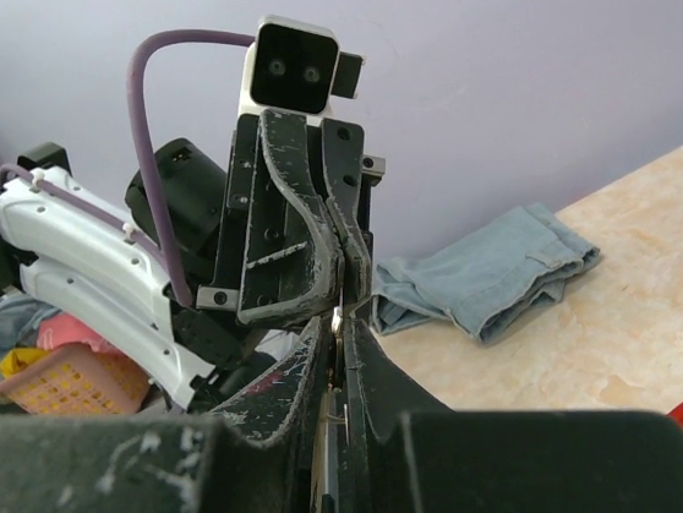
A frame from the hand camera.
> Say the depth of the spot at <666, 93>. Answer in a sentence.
In camera coordinates, the spot at <666, 93> has a depth of 0.662 m.
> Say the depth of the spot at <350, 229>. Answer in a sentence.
In camera coordinates, the spot at <350, 229> has a depth of 0.164 m.
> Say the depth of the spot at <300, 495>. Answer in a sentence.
In camera coordinates, the spot at <300, 495> has a depth of 0.067 m.
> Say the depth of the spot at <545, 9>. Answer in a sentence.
In camera coordinates, the spot at <545, 9> has a depth of 0.619 m.
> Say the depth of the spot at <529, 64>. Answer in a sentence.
In camera coordinates, the spot at <529, 64> has a depth of 0.644 m.
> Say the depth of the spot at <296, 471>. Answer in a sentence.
In camera coordinates, the spot at <296, 471> has a depth of 0.062 m.
